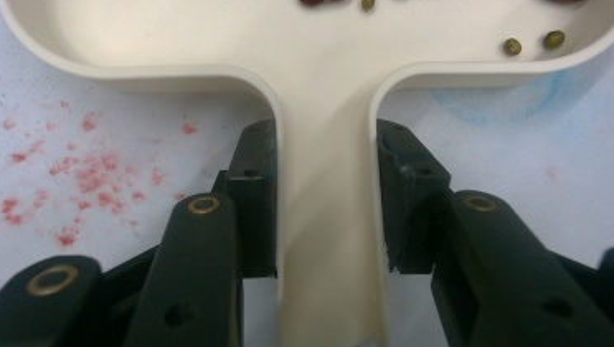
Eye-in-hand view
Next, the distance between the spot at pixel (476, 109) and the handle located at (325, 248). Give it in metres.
approximately 0.063 m
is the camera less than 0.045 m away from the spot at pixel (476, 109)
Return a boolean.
false
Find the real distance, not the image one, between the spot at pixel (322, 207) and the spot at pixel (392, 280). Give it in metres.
approximately 0.028 m
